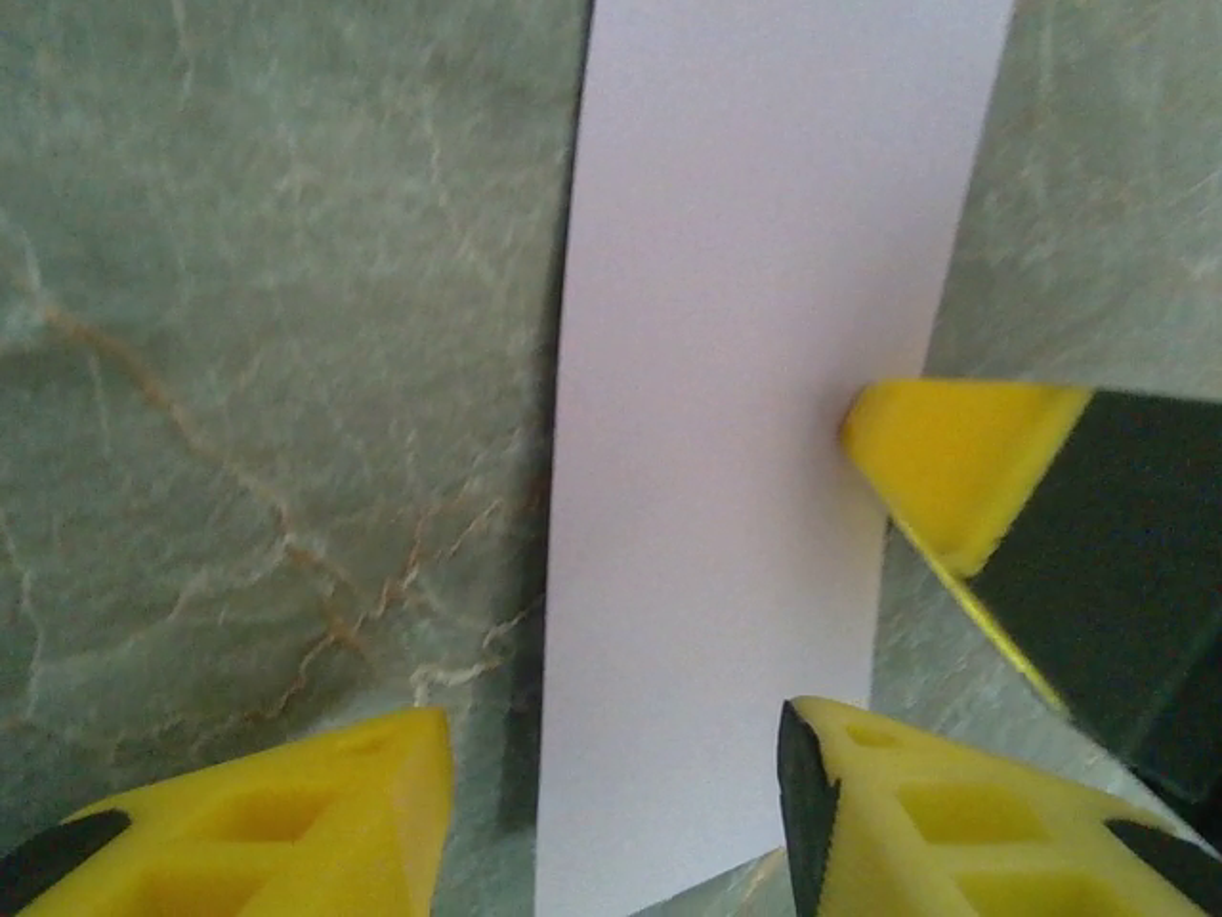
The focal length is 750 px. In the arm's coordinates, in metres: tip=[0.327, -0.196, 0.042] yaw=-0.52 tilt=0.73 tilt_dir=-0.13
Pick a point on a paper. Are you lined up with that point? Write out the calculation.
Paper: pixel (774, 148)
Going straight down, the gripper lands at: (494, 659)
Offset right in the picture ≈ 0.059 m
Offset up in the picture ≈ 0.080 m
Picture right, in the arm's axes = (cos(yaw), sin(yaw)) = (cos(-0.52), sin(-0.52)) = (0.868, -0.497)
Picture up, in the arm's axes = (-sin(yaw), cos(yaw)) = (0.497, 0.868)
Move = offset right * picture right + offset up * picture up = 0.059 * (0.868, -0.497) + 0.080 * (0.497, 0.868) = (0.091, 0.040) m
New position = tip + move = (0.327, -0.196) + (0.091, 0.040) = (0.418, -0.156) m
Length of the move = sqrt(0.091^2 + 0.040^2) = 0.099 m
Lined up (within 0.02 m)? 0.099 >= 0.02, so no
